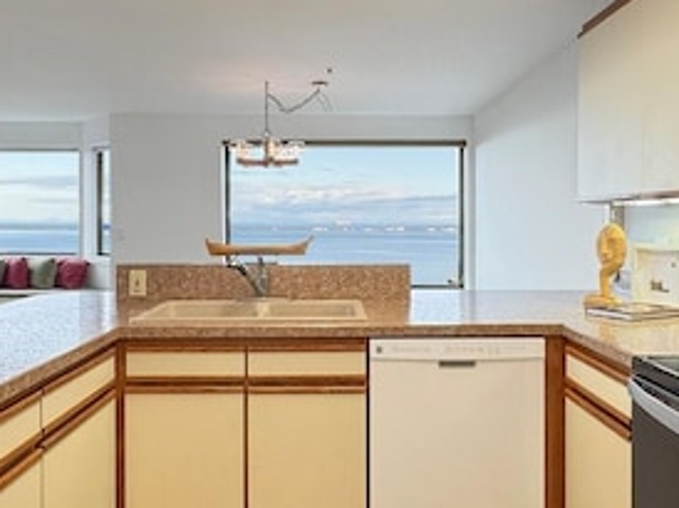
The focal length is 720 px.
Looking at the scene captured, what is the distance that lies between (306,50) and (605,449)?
10.6 ft

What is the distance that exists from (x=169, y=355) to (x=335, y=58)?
2884mm

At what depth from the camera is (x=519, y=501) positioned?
2.50 meters

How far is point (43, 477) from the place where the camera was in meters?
1.82

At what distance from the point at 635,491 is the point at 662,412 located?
11.5 inches

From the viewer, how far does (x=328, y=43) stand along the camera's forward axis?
4.32m

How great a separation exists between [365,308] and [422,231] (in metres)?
5.60

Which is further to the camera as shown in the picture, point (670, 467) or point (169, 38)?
point (169, 38)

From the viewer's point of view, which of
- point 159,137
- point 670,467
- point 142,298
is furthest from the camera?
point 159,137

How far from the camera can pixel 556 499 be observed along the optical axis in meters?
2.49

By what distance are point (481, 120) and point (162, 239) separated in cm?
364

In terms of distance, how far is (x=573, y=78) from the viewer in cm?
427

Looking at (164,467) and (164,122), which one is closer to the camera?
(164,467)

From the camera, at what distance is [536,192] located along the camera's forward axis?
17.1 feet

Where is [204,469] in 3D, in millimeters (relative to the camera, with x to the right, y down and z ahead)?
(-465, 730, 2494)

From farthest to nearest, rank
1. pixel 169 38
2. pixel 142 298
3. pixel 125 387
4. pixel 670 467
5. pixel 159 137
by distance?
pixel 159 137 → pixel 169 38 → pixel 142 298 → pixel 125 387 → pixel 670 467

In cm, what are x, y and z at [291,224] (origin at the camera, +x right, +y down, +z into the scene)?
(-58, -37, 844)

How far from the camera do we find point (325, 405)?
8.16ft

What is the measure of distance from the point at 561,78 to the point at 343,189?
4.13 metres

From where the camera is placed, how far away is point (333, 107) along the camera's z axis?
7.21 metres

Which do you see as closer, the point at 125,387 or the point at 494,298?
the point at 125,387

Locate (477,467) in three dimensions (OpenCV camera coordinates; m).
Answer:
(0.46, 0.71, 2.49)

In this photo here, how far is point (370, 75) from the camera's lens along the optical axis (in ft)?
17.8
